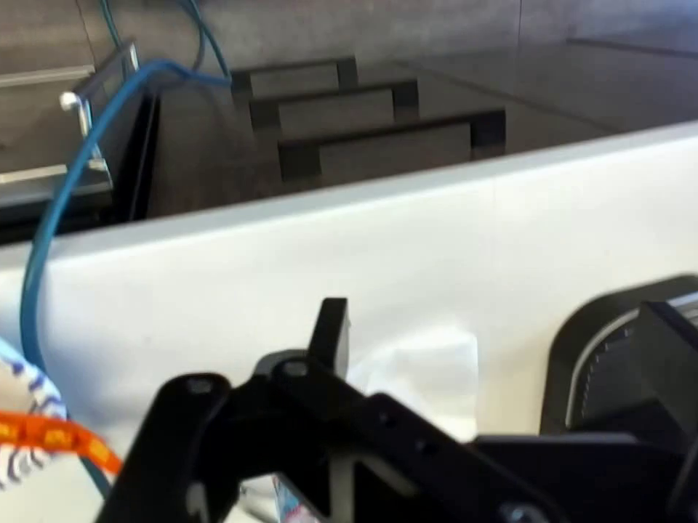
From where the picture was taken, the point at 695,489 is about 0.070 metres away.
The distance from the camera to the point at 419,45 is 1.149 metres.
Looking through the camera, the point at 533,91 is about 0.706 metres away.
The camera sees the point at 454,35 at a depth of 1.159 metres.
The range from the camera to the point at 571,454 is 0.090 metres.
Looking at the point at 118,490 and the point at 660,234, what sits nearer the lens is the point at 118,490.
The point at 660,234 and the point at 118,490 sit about 0.496 metres from each other.
